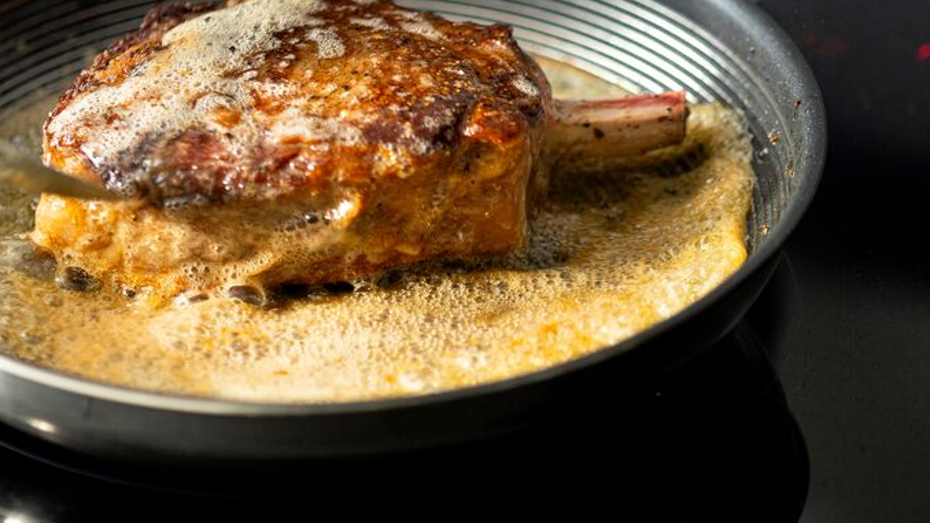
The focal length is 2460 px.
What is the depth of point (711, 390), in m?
0.66
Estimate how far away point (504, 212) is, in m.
0.68
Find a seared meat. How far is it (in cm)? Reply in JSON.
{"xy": [314, 142], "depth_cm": 65.9}
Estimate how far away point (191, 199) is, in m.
0.65
